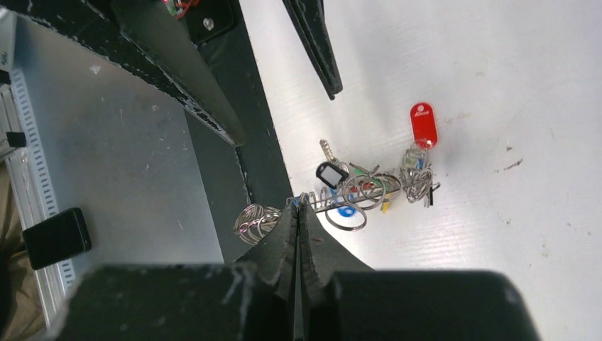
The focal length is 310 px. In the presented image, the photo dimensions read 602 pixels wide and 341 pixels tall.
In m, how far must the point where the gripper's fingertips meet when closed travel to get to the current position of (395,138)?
0.214

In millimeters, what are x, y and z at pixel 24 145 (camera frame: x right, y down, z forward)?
(-514, -50, 563)

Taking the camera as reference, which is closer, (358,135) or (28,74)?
(358,135)

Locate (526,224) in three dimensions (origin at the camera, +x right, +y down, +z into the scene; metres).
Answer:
(0.215, 0.049, 0.290)

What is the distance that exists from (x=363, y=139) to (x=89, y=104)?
1.478 ft

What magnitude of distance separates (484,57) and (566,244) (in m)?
0.189

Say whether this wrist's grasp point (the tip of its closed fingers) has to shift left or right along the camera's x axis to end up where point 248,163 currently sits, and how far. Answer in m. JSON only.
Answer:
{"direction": "left", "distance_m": 0.067}

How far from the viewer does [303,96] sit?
14.29 inches

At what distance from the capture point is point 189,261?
1.451ft

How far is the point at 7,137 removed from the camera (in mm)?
545

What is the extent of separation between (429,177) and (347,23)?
0.626 ft

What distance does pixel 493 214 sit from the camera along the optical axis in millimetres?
300

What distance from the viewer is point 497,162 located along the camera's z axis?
296 mm

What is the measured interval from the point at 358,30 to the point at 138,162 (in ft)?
1.197

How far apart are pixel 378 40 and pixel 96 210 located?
1.650ft

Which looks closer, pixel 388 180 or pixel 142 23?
pixel 142 23

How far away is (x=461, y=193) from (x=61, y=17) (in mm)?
327

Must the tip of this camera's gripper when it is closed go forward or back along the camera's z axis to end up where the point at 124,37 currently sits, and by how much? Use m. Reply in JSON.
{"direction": "back", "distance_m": 0.031}

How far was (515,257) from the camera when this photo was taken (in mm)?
295

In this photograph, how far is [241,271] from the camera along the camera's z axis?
34mm

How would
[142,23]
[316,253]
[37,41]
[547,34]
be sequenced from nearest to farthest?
[316,253] < [142,23] < [547,34] < [37,41]

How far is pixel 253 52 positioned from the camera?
0.383 metres

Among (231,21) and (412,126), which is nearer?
(412,126)

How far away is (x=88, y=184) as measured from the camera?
20.10 inches

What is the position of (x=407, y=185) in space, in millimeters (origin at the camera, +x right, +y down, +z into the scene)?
(110, 12, 316)

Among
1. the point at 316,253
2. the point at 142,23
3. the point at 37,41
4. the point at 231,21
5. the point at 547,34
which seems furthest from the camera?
the point at 37,41

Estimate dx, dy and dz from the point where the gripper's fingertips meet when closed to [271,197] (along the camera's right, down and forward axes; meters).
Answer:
(-0.037, 0.013, 0.237)
